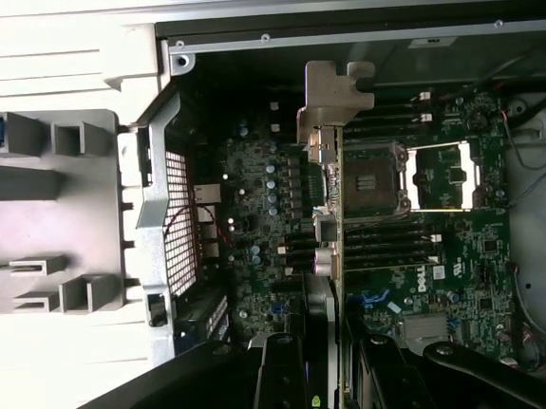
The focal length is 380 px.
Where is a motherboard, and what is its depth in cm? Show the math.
Position in the image: (421, 191)
Edge pixels: (200, 232), (507, 222)
Apparent size = sqrt((507 - 200)**2 + (232 - 222)**2) = 307 px
Real size ~ 30.4 cm
Distance = focal length * real size / apparent size = 380 * 30.4 / 307 = 37.6 cm
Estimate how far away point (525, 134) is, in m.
0.39
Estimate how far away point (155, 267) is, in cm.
21.9
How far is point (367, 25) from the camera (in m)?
0.22
